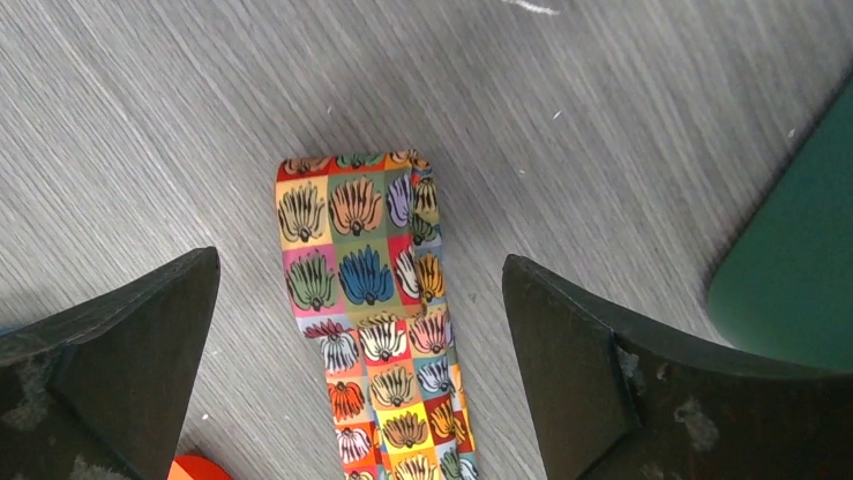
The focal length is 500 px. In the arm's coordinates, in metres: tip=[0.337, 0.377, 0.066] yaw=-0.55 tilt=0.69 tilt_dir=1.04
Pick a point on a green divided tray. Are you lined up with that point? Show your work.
Green divided tray: pixel (779, 304)
Where the gripper would land if it went straight down: (357, 253)
Offset right in the picture ≈ 0.136 m
Offset up in the picture ≈ -0.017 m
Picture right, in the arm's axes = (cos(yaw), sin(yaw)) = (cos(-0.55), sin(-0.55)) = (0.853, -0.523)
Picture up, in the arm's axes = (-sin(yaw), cos(yaw)) = (0.523, 0.853)
Move = offset right · picture right + offset up · picture up = 0.136 · (0.853, -0.523) + (-0.017) · (0.523, 0.853) = (0.107, -0.086) m
New position = tip + move = (0.337, 0.377) + (0.107, -0.086) = (0.444, 0.291) m
Length of the move = √(0.107² + (-0.086)²) = 0.137 m
Lined up (within 0.02 m)? 0.137 ≥ 0.02, so no
